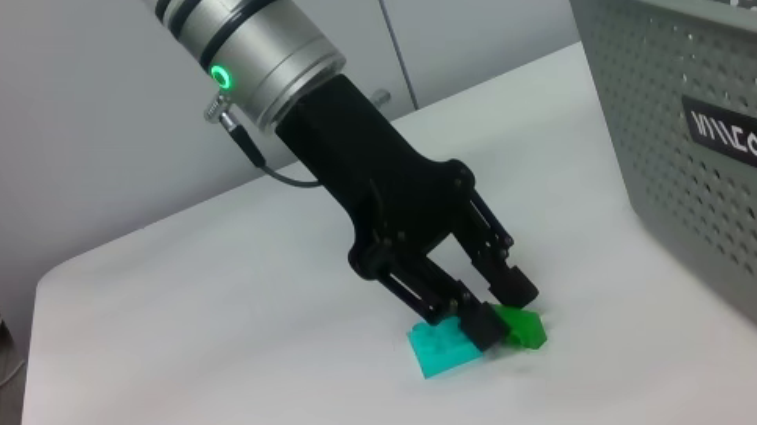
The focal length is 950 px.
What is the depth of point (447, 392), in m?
0.459
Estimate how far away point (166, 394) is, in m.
0.548
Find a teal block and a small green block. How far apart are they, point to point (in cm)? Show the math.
Teal block: pixel (444, 347), depth ≈ 48.0 cm
Small green block: pixel (527, 331), depth ≈ 46.9 cm
Gap across the image ≈ 4.1 cm
Depth gap = 48.0 - 46.9 = 1.1 cm
Total distance = sqrt(gap across the image^2 + depth gap^2) = sqrt(4.1^2 + 1.1^2) = 4.2 cm
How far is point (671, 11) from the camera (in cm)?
36.2
